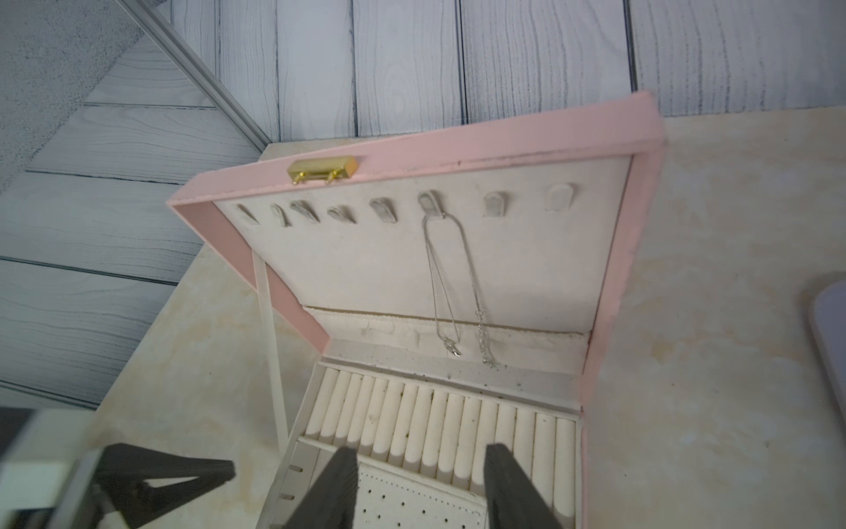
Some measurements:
1. Quick question: up or down in the image to get the gripper away from the lid?
down
2. When the gold clasp is moved to the lid, does it go right or left in the photo?
right
3. up or down in the image to move the gripper away from the gold clasp?
down
